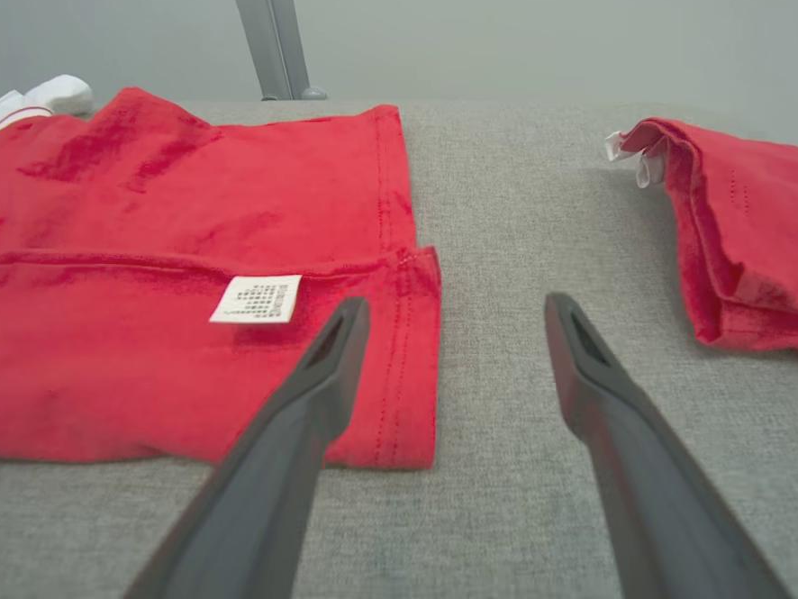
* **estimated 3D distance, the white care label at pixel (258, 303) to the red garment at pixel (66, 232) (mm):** 129
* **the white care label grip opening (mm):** 28
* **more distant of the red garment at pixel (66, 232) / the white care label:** red garment
